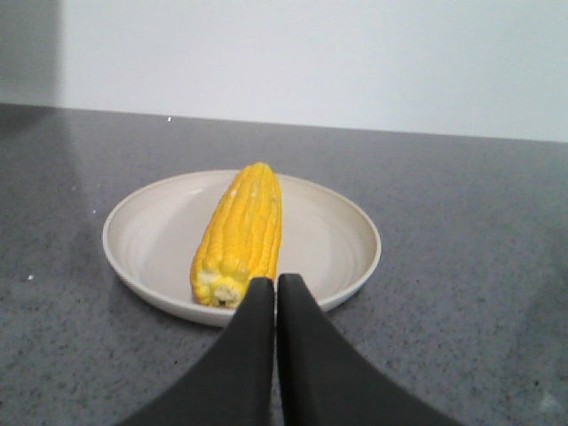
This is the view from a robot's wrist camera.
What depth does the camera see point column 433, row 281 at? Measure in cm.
32.4 centimetres

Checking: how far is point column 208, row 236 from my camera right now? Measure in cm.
27.8 centimetres

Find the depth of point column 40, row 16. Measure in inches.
23.1 inches

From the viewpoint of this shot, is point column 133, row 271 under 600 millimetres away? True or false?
true

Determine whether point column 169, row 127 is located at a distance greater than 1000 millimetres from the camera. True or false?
false

